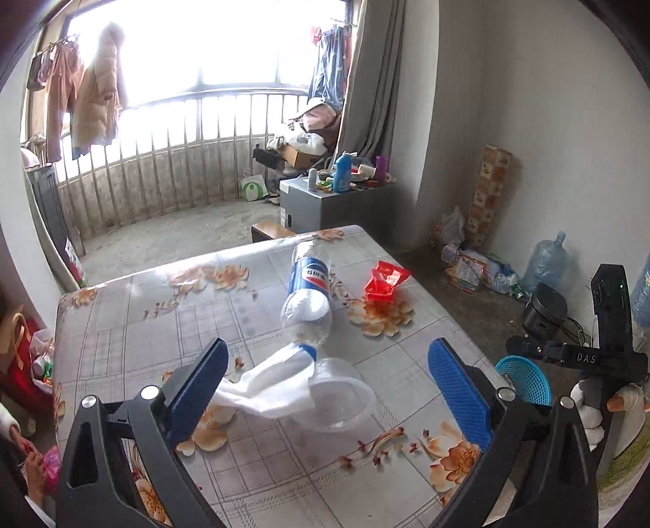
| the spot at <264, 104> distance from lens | 1.8 meters |
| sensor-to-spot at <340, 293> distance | 0.4 meters |
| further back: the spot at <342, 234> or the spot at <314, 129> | The spot at <314, 129> |
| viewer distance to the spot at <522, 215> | 1.2 meters |
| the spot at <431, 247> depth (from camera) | 1.6 meters |
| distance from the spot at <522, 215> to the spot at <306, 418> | 1.8 meters |
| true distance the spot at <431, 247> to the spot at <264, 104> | 1.8 meters |
